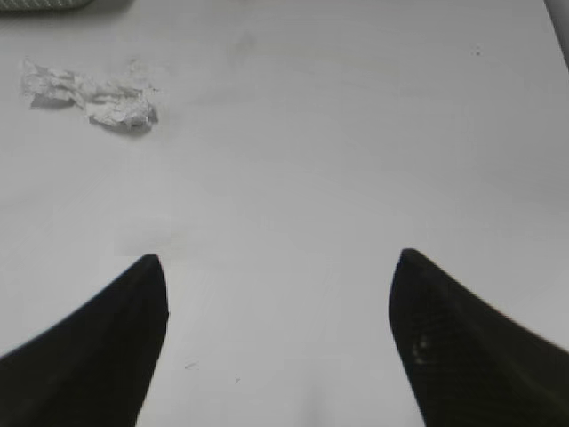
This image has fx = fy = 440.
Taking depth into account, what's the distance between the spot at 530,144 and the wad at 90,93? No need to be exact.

roughly 39 cm

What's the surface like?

A smooth, plain, light grey surface.

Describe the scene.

A crumpled, whitish piece of what looks like tissue or paper lies on a mostly bare, pale surface, towards the upper left. Two dark gripper fingers reach in from the bottom corners, and part of a dark object shows at the top left edge.

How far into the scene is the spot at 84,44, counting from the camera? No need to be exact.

About 43 cm.

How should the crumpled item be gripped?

Pinch it lightly near the middle.

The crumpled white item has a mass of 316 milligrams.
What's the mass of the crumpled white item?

The crumpled white item has a mass of 316 milligrams.

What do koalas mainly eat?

Eucalyptus leaves.

